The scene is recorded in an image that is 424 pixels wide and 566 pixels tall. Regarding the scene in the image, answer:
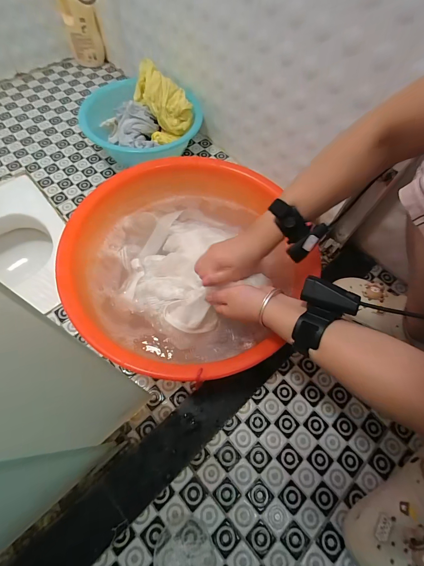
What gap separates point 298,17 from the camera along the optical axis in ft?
1.55

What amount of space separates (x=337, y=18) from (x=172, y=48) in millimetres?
460

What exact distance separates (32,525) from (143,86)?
3.190 feet

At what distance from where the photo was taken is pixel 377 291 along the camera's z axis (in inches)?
22.07

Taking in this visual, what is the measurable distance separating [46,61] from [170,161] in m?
0.71

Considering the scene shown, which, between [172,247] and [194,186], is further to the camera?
[194,186]

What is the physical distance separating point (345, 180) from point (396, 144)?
2.51 inches

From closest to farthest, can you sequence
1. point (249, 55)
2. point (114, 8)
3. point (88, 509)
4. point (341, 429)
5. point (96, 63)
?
point (88, 509) → point (341, 429) → point (249, 55) → point (114, 8) → point (96, 63)

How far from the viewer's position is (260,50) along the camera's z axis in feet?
1.83

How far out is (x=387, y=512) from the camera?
411 millimetres

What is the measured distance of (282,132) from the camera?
25.48 inches

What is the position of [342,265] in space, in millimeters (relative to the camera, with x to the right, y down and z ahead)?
(318, -44, 677)

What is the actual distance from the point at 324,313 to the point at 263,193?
1.188 feet

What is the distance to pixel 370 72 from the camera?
454 mm

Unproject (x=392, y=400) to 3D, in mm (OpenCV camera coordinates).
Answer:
(181, 118, 279)

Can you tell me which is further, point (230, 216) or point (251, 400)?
point (230, 216)

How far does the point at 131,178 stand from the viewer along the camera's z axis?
0.61m

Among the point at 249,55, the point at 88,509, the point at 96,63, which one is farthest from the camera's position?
the point at 96,63

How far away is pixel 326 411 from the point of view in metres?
0.51

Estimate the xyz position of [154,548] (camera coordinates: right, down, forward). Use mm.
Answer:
(-84, 390, 408)

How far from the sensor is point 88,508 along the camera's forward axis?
16.96 inches

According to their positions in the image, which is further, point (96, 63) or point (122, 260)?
point (96, 63)

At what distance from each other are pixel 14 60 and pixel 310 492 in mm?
1357
